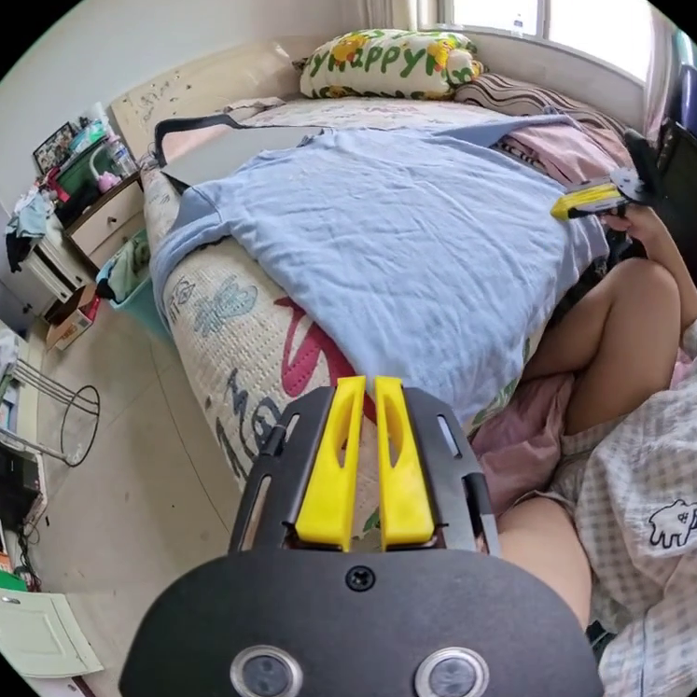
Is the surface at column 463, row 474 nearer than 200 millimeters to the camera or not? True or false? True
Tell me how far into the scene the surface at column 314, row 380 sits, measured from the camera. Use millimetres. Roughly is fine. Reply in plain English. From where the picture was taken, the surface at column 314, row 380 is about 191 millimeters away.
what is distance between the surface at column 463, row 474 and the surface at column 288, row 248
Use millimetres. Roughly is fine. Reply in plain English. Straight-line distance, the surface at column 463, row 474 to the surface at column 288, row 248: 262 millimeters.
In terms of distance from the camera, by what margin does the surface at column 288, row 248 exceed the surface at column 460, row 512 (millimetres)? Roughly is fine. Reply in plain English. The additional distance from the camera to the surface at column 288, row 248, beyond the surface at column 460, row 512, is 207 millimeters.
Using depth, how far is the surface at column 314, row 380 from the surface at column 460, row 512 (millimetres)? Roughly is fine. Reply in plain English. Going straight from the surface at column 314, row 380 to the surface at column 460, row 512 covers 146 millimeters.
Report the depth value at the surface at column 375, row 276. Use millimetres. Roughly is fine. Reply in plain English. From the viewpoint of this photo, the surface at column 375, row 276 is 233 millimeters away.
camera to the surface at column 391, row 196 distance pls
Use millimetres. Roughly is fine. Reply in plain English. The depth of the surface at column 391, row 196 is 315 millimeters.
